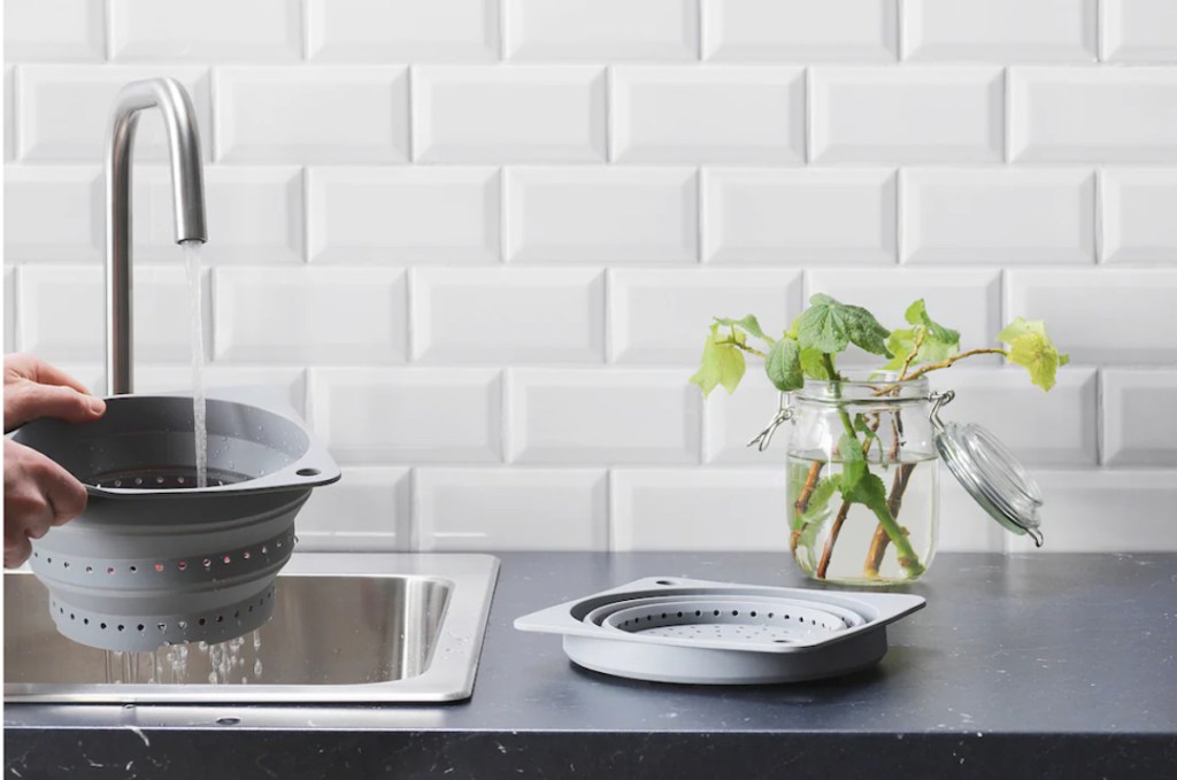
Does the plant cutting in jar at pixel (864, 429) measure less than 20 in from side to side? yes
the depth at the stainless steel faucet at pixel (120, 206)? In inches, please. approximately 59.7 in
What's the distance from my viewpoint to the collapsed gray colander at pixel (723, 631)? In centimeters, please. approximately 130.6 cm
